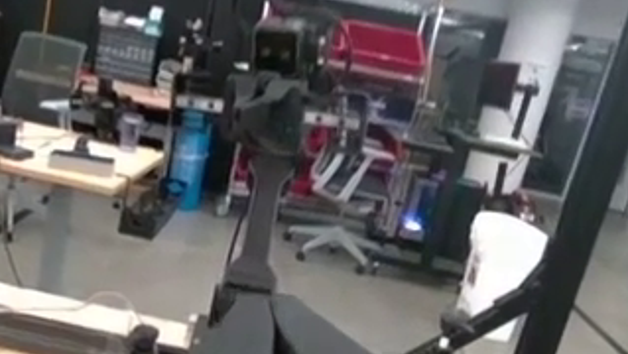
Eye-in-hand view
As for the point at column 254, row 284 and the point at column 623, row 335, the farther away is the point at column 623, row 335.
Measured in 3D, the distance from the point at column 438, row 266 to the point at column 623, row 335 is 3.7 ft.
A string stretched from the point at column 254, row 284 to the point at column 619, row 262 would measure 17.2 ft.
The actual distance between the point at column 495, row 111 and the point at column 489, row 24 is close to 3.0 ft.
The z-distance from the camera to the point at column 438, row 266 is 13.8 ft.
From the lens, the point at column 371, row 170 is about 14.1 ft away.
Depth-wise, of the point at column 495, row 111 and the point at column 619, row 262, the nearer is the point at column 495, row 111.
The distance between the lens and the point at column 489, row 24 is 16.2 ft.
